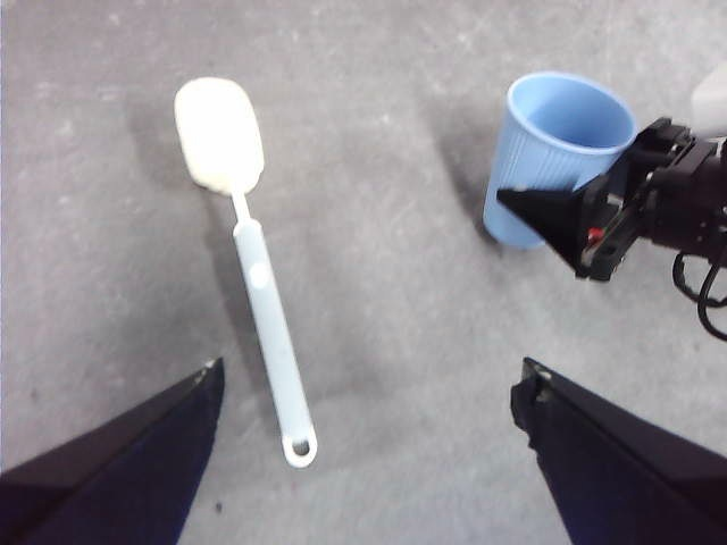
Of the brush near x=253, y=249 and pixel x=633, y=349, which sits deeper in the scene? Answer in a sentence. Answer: I'd go with pixel x=633, y=349.
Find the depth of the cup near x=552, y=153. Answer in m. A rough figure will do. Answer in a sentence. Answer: It's 0.34 metres away.
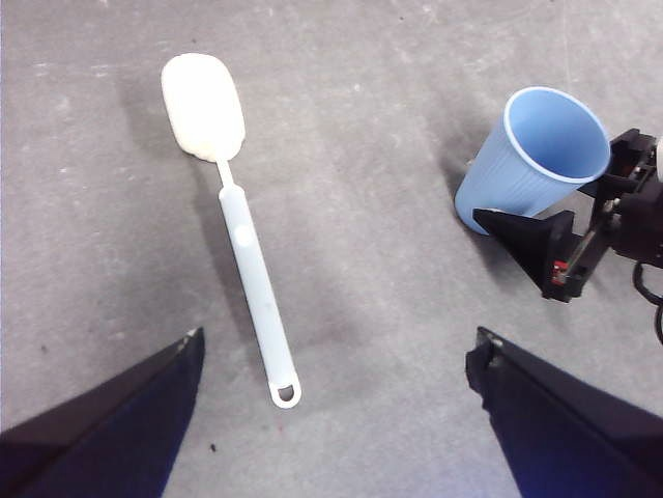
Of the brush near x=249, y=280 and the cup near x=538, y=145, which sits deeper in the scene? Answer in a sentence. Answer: I'd go with the cup.
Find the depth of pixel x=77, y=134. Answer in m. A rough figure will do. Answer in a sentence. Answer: It's 0.37 metres away.
